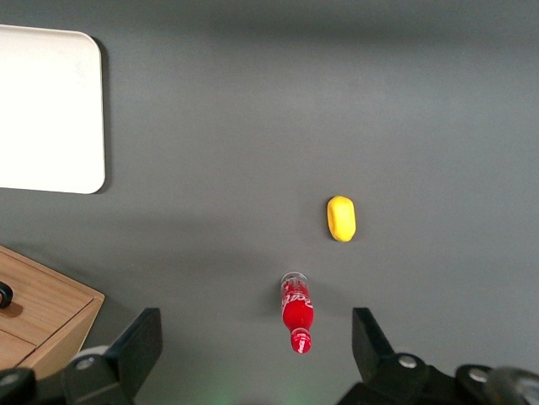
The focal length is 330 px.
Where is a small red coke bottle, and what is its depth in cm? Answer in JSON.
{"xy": [296, 313], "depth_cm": 49.5}
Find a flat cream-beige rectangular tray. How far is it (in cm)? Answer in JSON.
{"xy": [47, 110], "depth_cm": 55.2}
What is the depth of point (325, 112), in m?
0.561
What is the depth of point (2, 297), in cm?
48.5
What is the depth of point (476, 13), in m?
0.530
